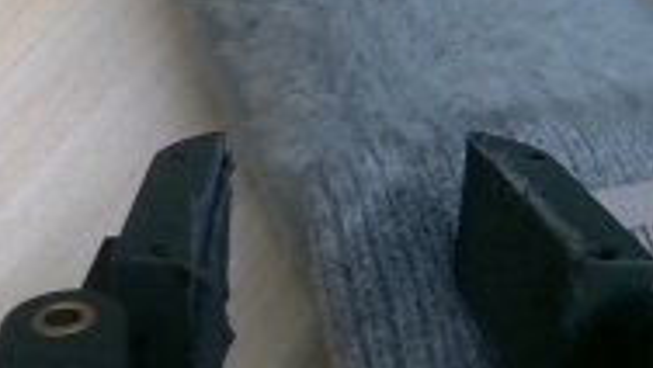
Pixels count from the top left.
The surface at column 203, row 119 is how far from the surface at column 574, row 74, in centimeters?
about 8.5 centimeters
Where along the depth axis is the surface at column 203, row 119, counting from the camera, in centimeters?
about 17.6 centimeters
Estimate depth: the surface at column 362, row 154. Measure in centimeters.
about 11.9 centimeters
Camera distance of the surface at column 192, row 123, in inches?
about 6.9 inches
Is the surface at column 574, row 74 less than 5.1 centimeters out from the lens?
nope
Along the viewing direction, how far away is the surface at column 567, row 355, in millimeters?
about 75 millimeters
